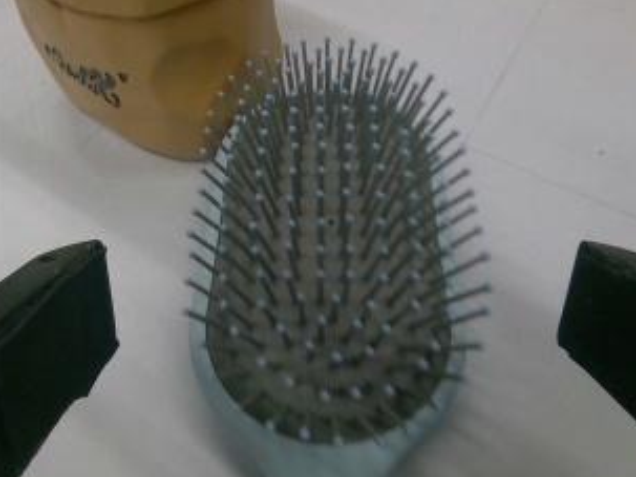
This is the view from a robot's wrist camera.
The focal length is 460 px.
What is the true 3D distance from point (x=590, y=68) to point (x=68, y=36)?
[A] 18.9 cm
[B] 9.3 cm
[A] 18.9 cm

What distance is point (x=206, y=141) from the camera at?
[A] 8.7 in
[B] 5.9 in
[B] 5.9 in

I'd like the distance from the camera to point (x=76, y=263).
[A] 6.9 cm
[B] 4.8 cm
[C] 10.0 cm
[A] 6.9 cm

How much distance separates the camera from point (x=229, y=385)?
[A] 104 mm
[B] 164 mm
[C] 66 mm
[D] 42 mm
[A] 104 mm

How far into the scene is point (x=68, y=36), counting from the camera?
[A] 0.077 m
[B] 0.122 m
[B] 0.122 m

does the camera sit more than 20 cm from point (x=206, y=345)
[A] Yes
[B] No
[B] No

